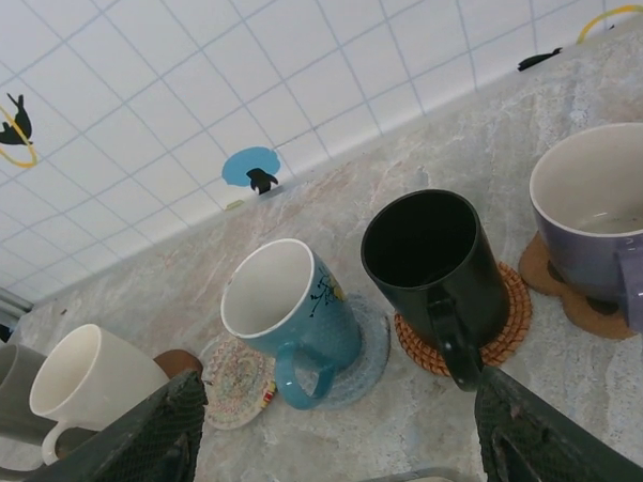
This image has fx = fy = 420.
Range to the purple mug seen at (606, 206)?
~11.6 in
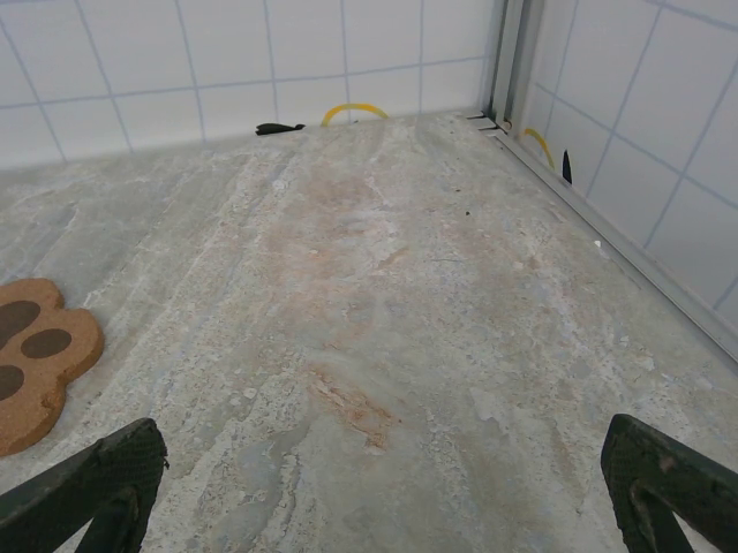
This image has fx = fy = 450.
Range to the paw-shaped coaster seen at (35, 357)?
~8.8 in
